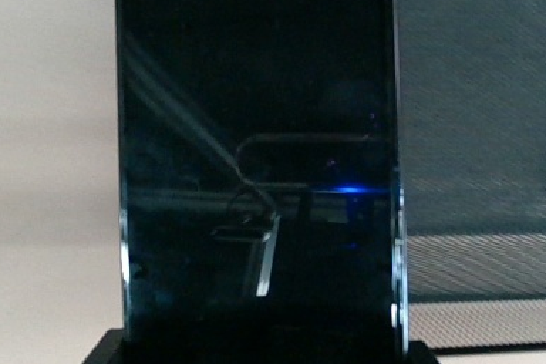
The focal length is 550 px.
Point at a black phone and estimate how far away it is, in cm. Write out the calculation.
Location: (266, 277)
Edge pixels: (121, 227), (401, 218)
Apparent span = √((401 − 121)² + (227 − 218)²) = 280 px
Real span ≈ 6.8 cm
Distance = focal length × real span / apparent span = 550 × 6.8 / 280 = 13.4 cm
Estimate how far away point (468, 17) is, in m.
0.346
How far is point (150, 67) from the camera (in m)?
0.133
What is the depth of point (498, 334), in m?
0.261
